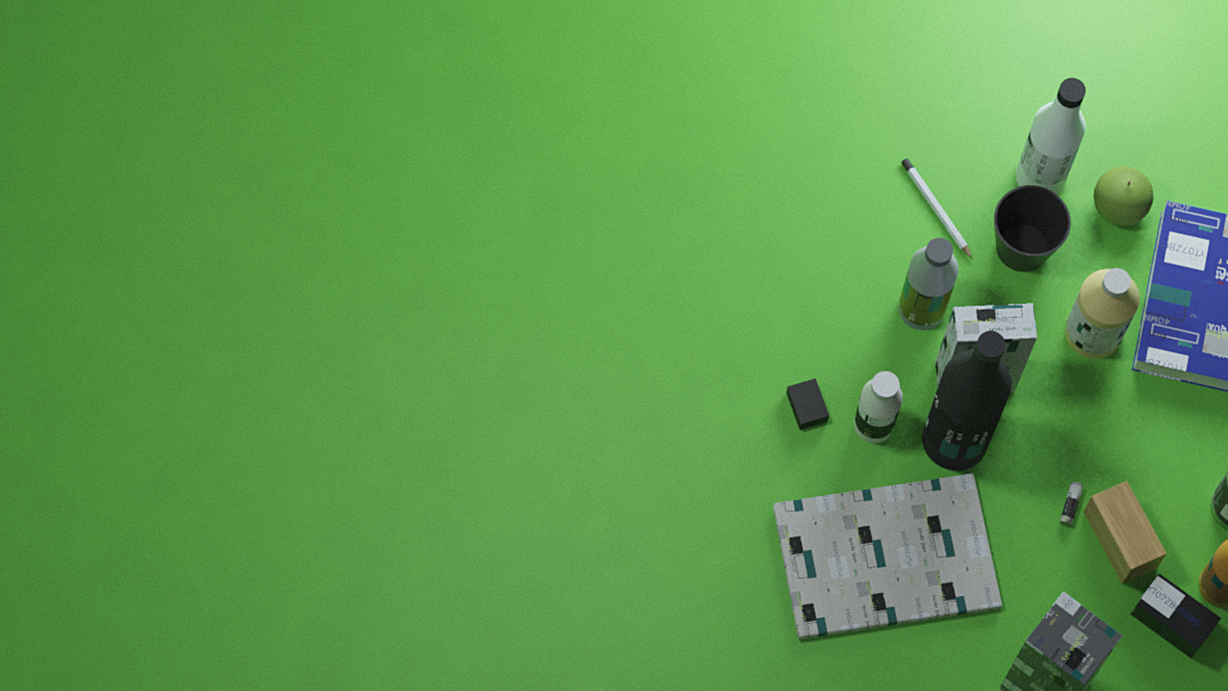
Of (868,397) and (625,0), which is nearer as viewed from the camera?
(868,397)

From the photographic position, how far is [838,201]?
136.16 inches

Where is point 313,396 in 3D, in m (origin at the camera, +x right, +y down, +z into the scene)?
(-0.344, 0.059, 3.358)

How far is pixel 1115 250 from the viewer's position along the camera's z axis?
3.44 meters

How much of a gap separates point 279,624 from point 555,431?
0.38m

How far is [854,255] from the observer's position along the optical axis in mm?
3433

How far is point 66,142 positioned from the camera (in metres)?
3.47

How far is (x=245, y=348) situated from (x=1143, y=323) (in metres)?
1.04

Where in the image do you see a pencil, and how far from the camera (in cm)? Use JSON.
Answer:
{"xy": [935, 206], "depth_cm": 344.8}

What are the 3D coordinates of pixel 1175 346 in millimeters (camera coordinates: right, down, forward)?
(644, 2, 3363)

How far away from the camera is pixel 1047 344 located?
3.40 m

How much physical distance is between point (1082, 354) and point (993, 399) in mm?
276

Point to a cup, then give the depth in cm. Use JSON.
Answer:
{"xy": [1029, 226], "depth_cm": 344.6}

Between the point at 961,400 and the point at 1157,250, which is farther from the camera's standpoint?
the point at 1157,250

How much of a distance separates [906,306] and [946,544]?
0.28 metres

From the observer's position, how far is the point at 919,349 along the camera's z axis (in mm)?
3392

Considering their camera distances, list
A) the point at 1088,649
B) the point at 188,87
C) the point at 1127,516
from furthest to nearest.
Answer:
the point at 188,87 > the point at 1127,516 > the point at 1088,649

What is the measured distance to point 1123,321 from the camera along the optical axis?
10.802 ft

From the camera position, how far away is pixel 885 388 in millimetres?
3235
